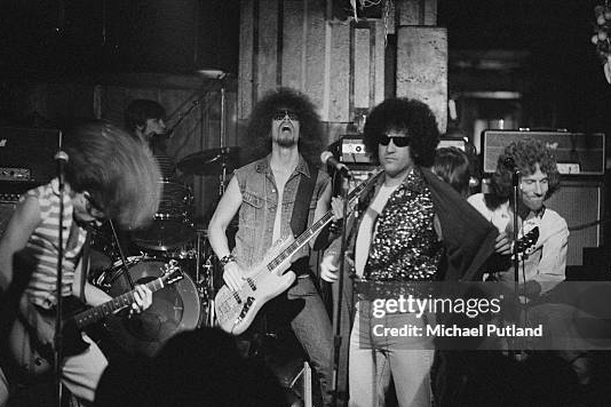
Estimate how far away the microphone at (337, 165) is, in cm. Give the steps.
Opposite edges: (323, 152), (349, 177)
Real size across the line of sight ≈ 18.9 cm
Size in pixels = √((349 - 323)² + (177 - 152)²) = 36 px
Focal length ≈ 750 px
Distance = focal length × real size / size in pixels = 750 × 18.9 / 36 = 393.7 cm
